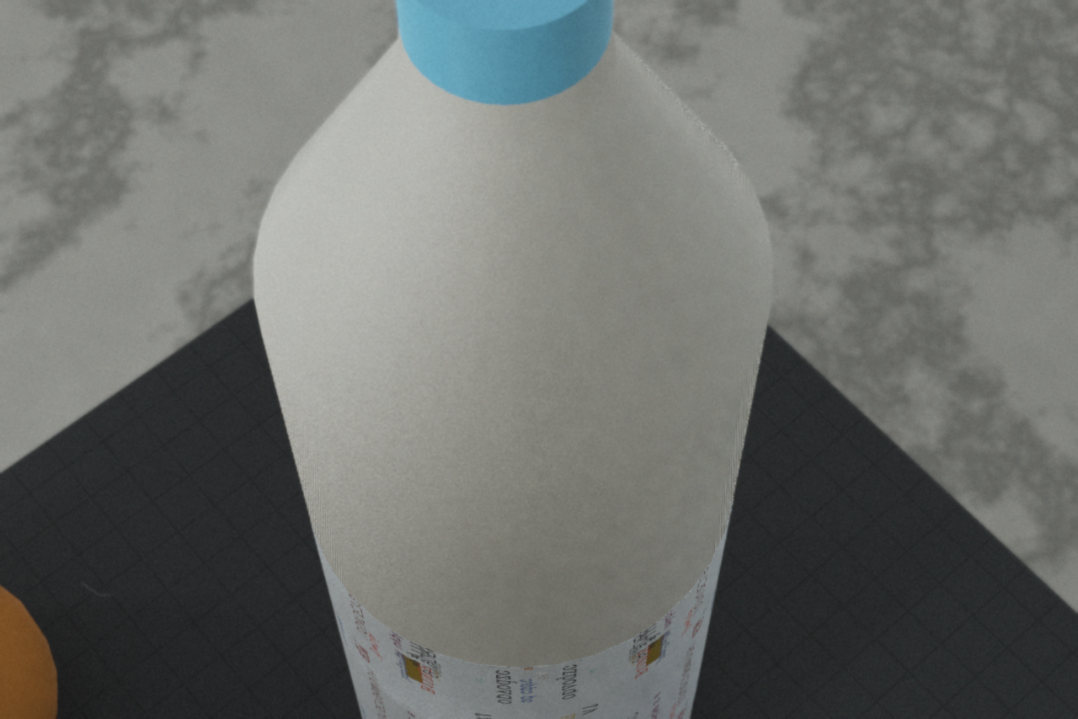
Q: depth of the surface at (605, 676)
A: 38.1 cm.
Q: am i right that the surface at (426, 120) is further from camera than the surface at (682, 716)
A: No
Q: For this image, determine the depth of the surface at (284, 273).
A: Somewhere near 30.6 cm.
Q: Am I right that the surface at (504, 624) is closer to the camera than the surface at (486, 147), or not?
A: No
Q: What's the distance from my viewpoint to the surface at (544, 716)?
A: It's about 39.2 cm away.
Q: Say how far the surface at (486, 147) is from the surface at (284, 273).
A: Around 5.5 cm.
